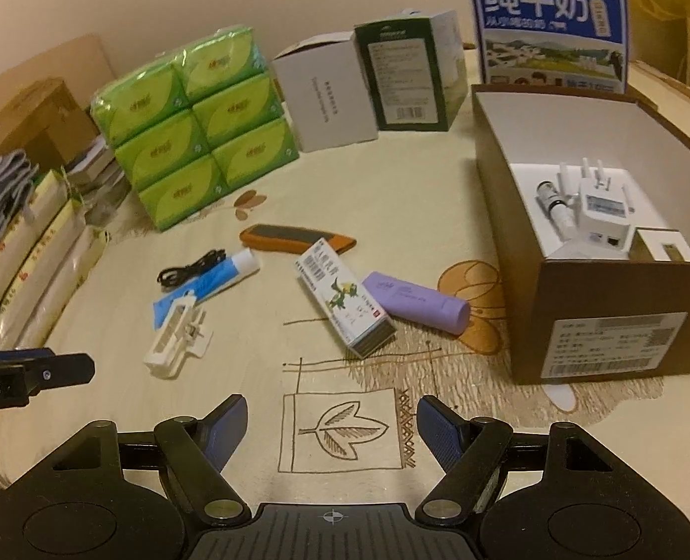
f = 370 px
Depth-wise, of the brown box at pixel [583, 327] and the spot at pixel [483, 226], the nearer is the brown box at pixel [583, 327].
From the viewpoint of this photo, the spot at pixel [513, 259] is 0.248 m away.
Seen from the camera, the spot at pixel [479, 367] lies at a depth of 0.262 m.
From where the picture was taken, the spot at pixel [419, 329] is about 0.302 m away.
Of the spot at pixel [301, 142] and the spot at pixel [634, 291], the camera is closer to the spot at pixel [634, 291].
In this image, the depth of the spot at pixel [83, 282] is roughly 0.518 m.
